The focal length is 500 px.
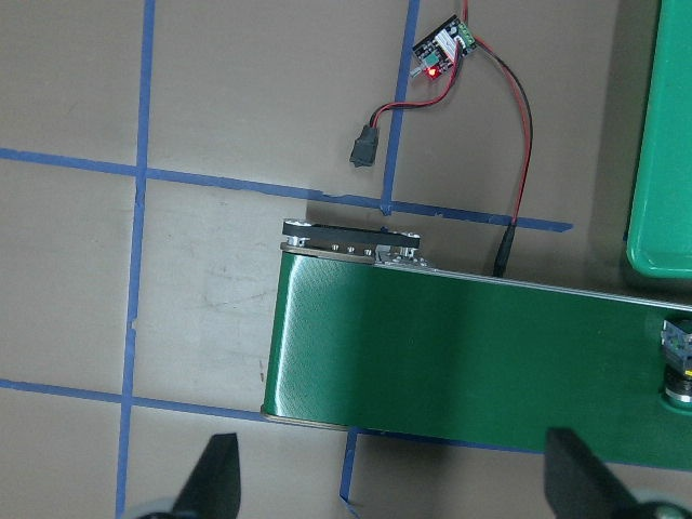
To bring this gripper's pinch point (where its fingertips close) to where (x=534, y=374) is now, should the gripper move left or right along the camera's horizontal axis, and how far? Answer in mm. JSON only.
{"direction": "right", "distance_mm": 151}

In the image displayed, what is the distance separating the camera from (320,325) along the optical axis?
43.4cm

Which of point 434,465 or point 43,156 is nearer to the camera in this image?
point 43,156

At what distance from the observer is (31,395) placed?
1.730ft

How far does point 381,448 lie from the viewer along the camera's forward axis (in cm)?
53.6

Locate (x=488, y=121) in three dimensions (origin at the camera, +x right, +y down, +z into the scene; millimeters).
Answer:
(132, -133, 477)

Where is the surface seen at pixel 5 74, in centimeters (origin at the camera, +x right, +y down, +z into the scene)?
(-32.5, -17.8, 47.2)

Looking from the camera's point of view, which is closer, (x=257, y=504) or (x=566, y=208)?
(x=566, y=208)

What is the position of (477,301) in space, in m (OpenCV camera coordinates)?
(0.110, 0.034, 0.430)

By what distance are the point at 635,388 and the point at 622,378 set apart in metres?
0.015

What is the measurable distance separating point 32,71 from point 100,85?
2.54 inches

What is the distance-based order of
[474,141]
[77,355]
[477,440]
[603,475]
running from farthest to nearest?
[77,355] → [474,141] → [477,440] → [603,475]

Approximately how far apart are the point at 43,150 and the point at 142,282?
0.157 metres

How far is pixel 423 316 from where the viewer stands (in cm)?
43.3

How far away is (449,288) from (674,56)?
304 mm

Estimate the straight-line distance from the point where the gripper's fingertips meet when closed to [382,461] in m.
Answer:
0.410

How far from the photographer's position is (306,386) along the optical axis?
442mm

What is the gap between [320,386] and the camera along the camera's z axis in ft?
1.450

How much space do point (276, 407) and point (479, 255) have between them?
24.3 centimetres

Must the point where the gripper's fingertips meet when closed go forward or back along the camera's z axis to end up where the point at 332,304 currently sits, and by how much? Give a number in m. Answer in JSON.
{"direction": "forward", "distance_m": 0.271}

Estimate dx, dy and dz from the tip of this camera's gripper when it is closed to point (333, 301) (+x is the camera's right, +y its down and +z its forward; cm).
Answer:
(-2.6, -2.3, 27.1)

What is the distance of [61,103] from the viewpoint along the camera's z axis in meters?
0.476

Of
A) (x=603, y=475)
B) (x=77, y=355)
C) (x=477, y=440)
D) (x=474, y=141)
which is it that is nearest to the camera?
(x=603, y=475)

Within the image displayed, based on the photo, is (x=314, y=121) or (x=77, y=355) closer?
(x=314, y=121)

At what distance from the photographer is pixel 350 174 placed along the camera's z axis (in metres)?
0.486

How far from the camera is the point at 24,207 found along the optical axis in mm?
493

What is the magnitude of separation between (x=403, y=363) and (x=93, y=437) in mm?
349
